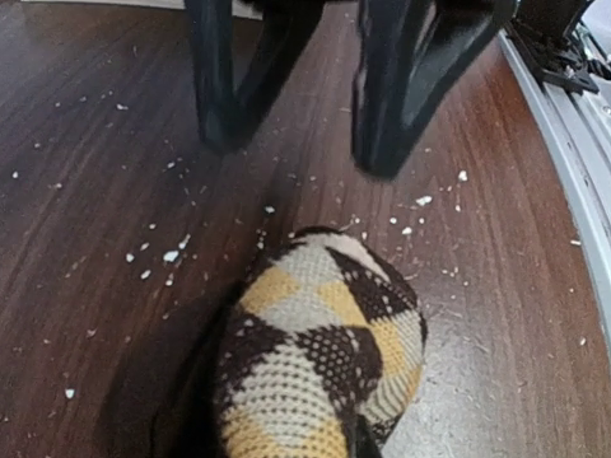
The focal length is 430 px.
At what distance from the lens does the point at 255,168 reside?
0.187 m

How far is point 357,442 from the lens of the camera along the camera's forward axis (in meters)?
0.078

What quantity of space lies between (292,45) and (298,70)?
97 mm

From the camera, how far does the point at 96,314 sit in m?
0.131

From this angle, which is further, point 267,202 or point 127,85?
point 127,85

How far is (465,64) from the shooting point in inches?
4.53

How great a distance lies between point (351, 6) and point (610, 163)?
0.242 m

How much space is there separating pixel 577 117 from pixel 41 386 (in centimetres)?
35.8

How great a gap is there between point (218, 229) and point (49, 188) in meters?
0.079

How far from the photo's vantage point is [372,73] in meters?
0.089

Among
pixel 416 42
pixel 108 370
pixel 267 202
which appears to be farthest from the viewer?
pixel 267 202

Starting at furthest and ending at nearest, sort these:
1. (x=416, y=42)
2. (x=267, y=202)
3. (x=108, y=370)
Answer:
(x=267, y=202)
(x=108, y=370)
(x=416, y=42)

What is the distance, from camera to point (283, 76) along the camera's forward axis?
0.154 metres

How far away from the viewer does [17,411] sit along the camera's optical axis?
0.105 m

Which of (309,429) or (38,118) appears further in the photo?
(38,118)

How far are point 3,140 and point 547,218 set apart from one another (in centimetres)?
28.0

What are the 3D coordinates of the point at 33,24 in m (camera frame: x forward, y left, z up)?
(0.260, 0.211, 0.158)

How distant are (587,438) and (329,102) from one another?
0.203 m

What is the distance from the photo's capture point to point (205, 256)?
15.4 centimetres

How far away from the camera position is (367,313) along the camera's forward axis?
97 mm

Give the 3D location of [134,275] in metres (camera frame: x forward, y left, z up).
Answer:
(0.144, 0.061, -0.017)

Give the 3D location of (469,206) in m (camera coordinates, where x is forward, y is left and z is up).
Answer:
(0.191, -0.077, 0.010)

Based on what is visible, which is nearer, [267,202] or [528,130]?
[267,202]
